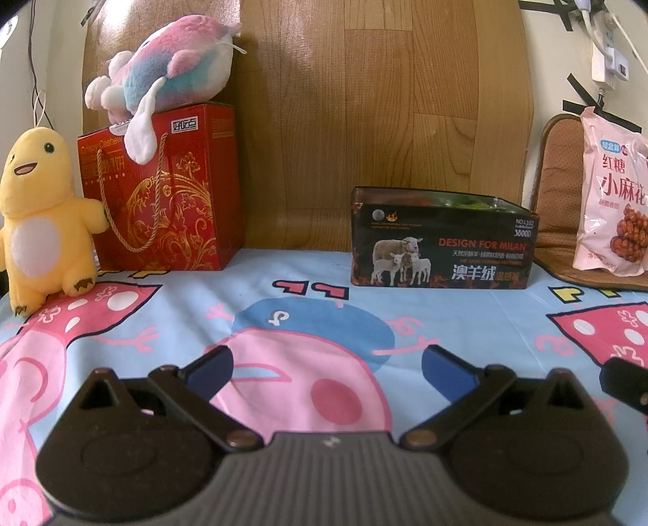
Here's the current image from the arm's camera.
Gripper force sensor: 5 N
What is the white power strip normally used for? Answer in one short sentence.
It supplies electricity to plugged-in devices.

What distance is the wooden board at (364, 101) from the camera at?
0.33 m

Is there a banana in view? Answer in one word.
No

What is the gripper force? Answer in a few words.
5 N

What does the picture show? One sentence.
A robot gripper faces a cartoon-print cloth holding a yellow plush toy, a red gift bag with a pastel plush on top, a dark box with sheep on it, and a pink snack bag.

